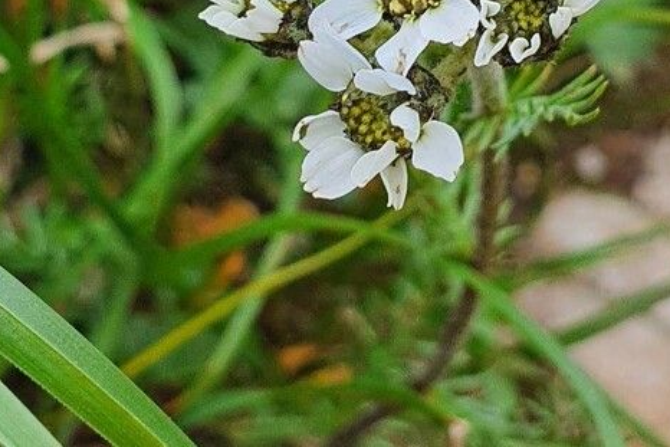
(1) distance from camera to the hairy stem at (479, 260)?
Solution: 16.3 cm
